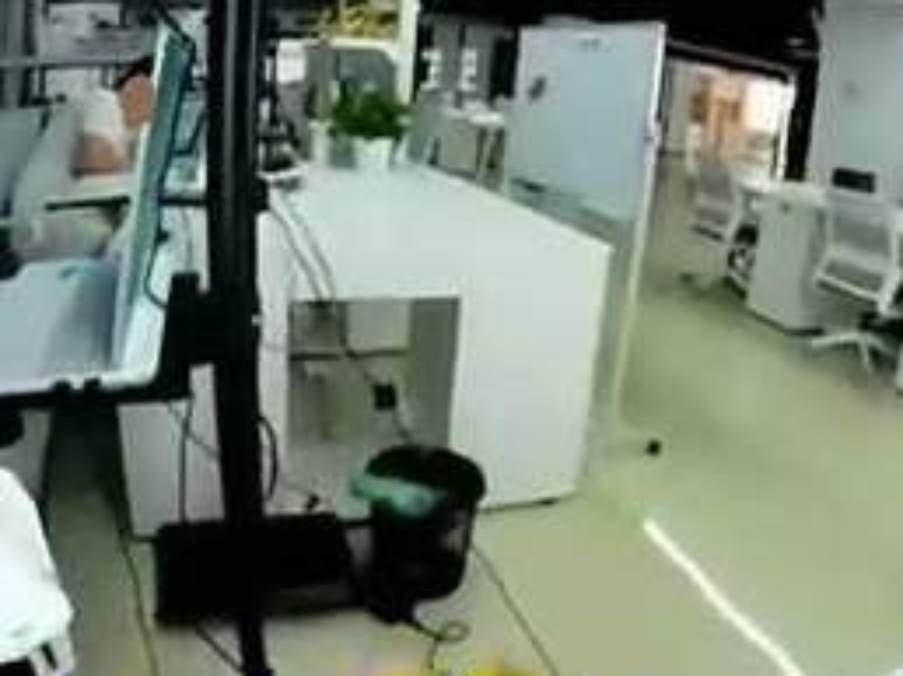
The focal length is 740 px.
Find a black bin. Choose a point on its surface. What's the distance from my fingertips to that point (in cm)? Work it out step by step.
Where the fingertips would meet: pixel (507, 643), depth ~ 12.8 cm
Black bin: pixel (421, 551), depth ~ 159.4 cm
Ahead = object depth - fingertip depth = 159.4 - 12.8 = 146.6 cm
Right of the fingertips ~ -6.5 cm
Down from the fingertips ~ 40.9 cm
Straight-line distance = sqrt(ahead**2 + right**2 + down**2) = sqrt(146.6**2 + (-6.5)**2 + 40.9**2) = 152.3 cm
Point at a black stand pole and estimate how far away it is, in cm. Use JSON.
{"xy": [243, 15], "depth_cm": 59.9}
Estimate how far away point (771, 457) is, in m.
2.405
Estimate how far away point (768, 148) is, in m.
4.897
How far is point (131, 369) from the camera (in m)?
0.515
